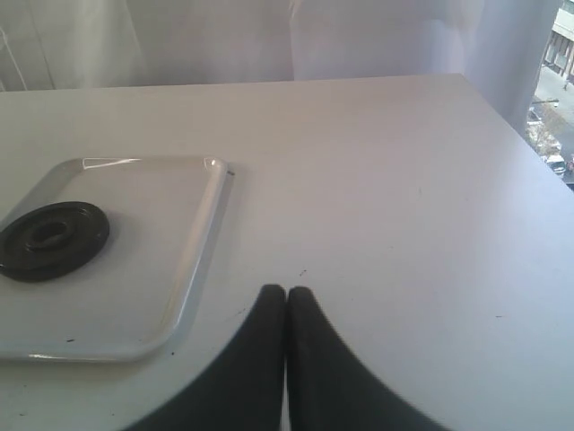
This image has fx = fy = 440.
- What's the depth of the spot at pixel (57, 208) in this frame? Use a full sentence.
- The camera is separated from the spot at pixel (57, 208) by 41.1 cm.
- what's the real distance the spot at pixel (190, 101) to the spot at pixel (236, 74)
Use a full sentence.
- The distance of the spot at pixel (190, 101) from the spot at pixel (236, 74) is about 9.6 cm.
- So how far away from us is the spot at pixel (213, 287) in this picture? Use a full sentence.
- Relative to the camera, the spot at pixel (213, 287) sits at a depth of 34.2 cm.
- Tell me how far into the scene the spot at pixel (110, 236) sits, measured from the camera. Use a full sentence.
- From the lens, the spot at pixel (110, 236) is about 40.5 cm away.
